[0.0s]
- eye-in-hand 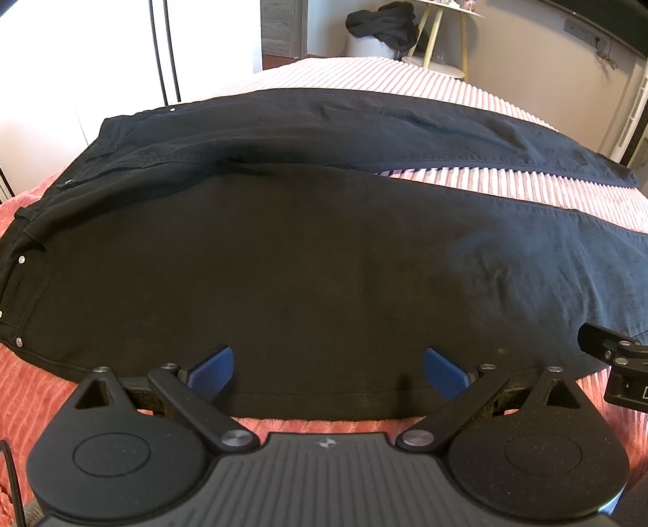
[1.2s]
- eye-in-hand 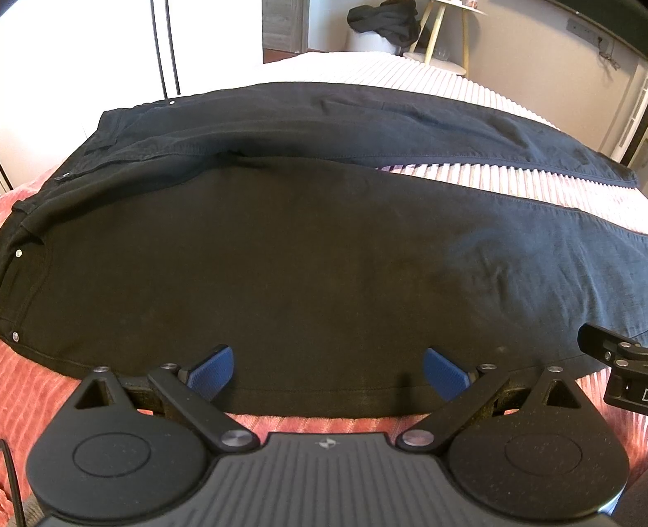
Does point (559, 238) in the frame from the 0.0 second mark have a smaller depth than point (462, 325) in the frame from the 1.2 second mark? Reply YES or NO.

NO

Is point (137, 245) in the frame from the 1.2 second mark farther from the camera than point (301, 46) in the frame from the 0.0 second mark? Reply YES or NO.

NO

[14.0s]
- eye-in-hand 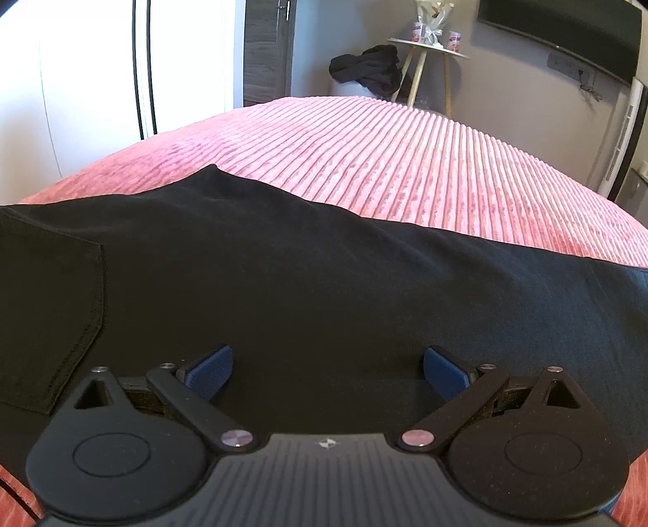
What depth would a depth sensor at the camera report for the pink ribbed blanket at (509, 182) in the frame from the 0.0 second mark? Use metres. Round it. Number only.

0.30

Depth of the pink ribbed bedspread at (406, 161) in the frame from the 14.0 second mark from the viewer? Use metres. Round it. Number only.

0.40

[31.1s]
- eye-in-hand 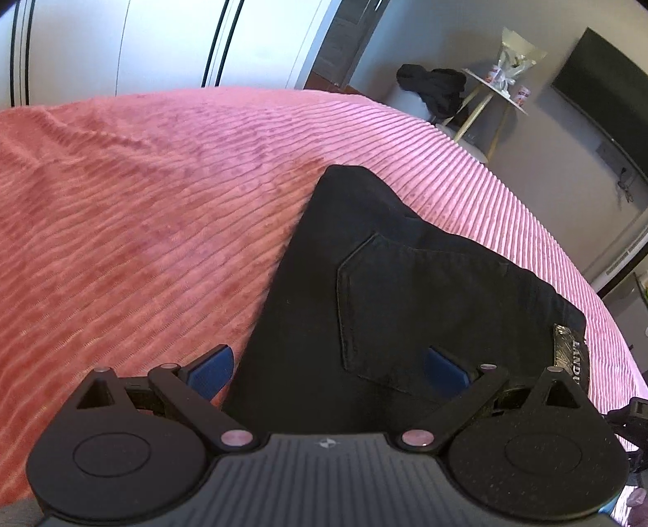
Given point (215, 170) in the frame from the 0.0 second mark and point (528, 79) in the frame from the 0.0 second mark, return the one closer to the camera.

point (215, 170) in the frame from the 0.0 second mark

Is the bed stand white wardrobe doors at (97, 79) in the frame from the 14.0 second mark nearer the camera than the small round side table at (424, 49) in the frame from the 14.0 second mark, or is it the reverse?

bed stand white wardrobe doors

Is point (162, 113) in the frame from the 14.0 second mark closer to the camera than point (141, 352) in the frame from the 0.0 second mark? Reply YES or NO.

NO

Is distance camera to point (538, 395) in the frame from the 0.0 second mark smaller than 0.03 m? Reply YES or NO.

NO

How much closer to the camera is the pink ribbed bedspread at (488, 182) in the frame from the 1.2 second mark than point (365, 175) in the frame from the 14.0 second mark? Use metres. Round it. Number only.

0.06

